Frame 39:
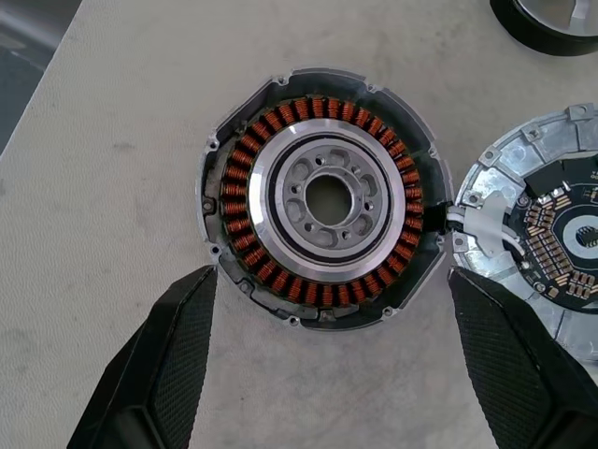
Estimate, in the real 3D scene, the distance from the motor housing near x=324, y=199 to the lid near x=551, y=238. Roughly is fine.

0.09 meters

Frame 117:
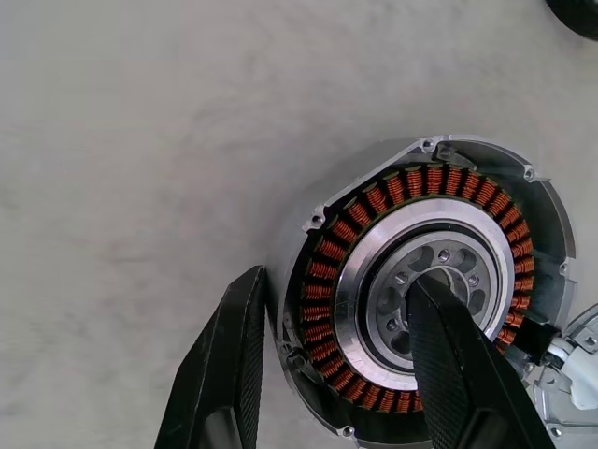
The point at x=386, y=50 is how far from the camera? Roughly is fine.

0.14 meters

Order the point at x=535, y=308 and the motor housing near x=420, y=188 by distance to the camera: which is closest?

The motor housing near x=420, y=188

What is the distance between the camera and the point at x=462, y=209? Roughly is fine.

0.10 meters

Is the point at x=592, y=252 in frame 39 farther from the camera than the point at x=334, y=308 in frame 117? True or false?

True

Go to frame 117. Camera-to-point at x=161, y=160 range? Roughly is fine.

0.11 meters

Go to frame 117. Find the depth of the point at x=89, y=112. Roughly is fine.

0.10 meters

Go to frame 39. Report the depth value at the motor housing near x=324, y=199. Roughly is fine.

0.15 meters

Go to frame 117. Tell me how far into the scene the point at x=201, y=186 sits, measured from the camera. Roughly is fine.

0.11 meters

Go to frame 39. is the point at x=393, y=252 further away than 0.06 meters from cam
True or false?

True

